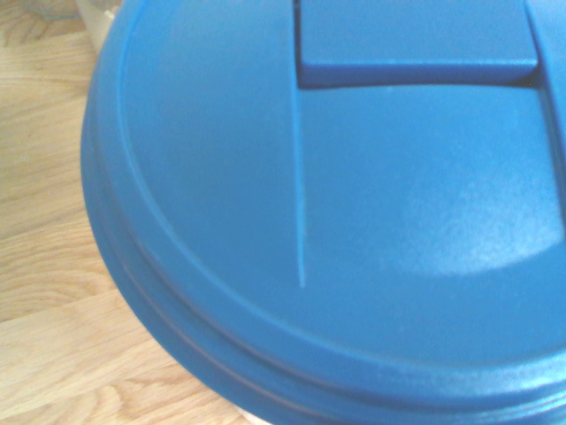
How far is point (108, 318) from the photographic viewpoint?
29.1 cm

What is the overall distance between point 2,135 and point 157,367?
0.588 feet

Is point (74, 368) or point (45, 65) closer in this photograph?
point (74, 368)

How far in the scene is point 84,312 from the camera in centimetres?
29.1

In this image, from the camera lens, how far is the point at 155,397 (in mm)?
275

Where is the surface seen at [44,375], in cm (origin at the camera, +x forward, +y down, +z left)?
(27.6, 8.6, 12.2)

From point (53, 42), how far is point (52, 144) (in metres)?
0.09

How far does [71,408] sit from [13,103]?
198 millimetres

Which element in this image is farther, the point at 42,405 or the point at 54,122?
the point at 54,122

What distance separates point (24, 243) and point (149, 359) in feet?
0.33

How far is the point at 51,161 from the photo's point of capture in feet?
1.09

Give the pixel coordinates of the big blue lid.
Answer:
[212,178]

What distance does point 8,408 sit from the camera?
0.879 ft

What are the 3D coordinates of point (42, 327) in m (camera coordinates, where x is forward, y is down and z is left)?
(0.286, 0.063, 0.127)

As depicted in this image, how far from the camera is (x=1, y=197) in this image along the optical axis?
12.54 inches

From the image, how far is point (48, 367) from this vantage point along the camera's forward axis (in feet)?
0.91

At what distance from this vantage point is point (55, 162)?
0.33m
